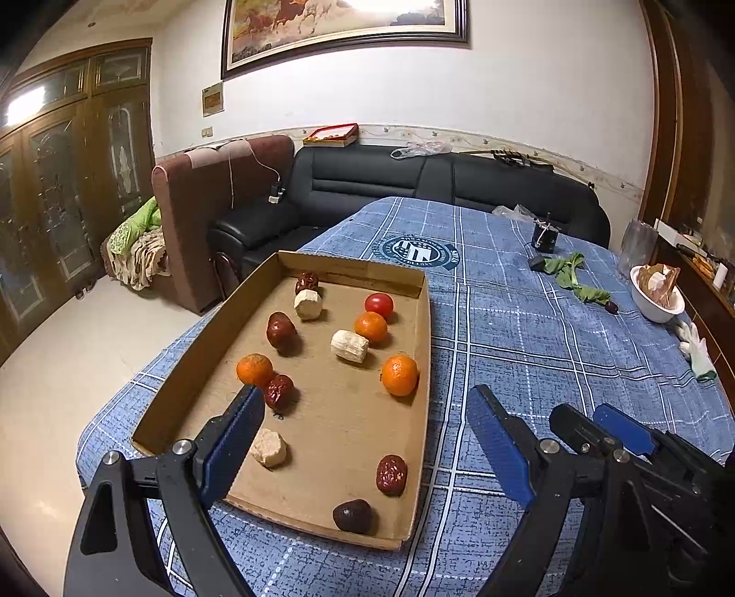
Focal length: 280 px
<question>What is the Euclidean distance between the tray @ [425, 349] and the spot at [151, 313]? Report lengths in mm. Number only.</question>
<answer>1974</answer>
